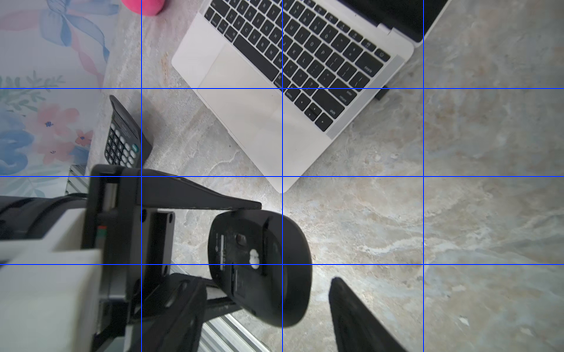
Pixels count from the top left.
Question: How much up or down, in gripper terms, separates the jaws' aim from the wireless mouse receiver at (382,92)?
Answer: up by 0.067 metres

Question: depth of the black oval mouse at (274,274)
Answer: about 0.102 metres

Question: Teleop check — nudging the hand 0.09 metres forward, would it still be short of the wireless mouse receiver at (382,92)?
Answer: yes

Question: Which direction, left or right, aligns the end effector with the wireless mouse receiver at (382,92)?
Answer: right

